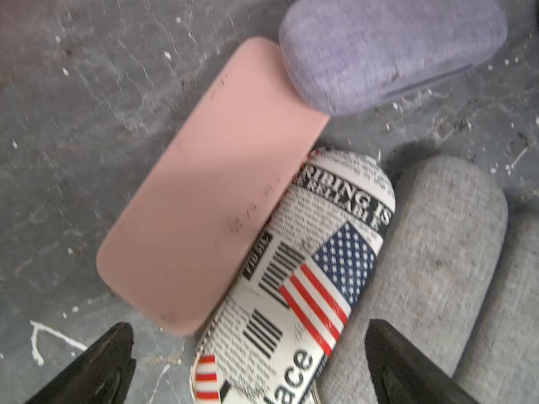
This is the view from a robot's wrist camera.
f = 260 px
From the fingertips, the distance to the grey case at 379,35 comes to 15 cm.
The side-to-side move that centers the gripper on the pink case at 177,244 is 4 cm left.
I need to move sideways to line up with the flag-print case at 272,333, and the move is 1 cm right.
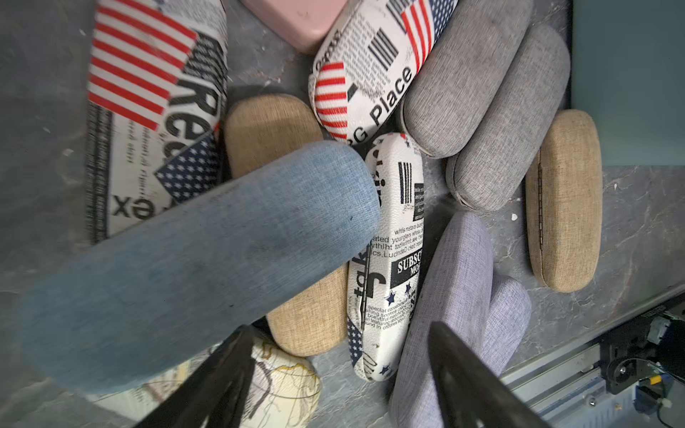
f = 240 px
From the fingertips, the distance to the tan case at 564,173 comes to 24 cm.
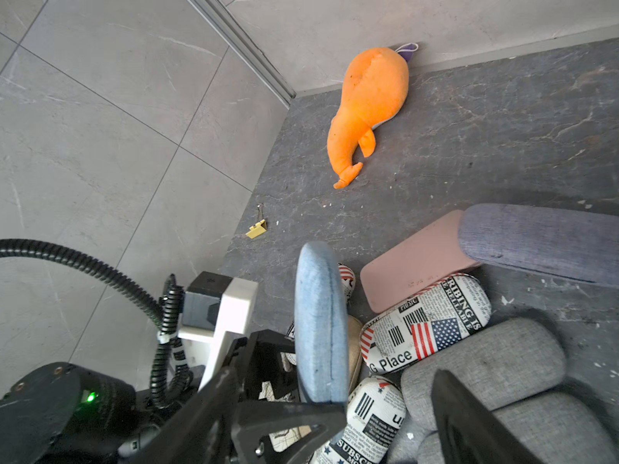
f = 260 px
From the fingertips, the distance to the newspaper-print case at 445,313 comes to 23 cm.
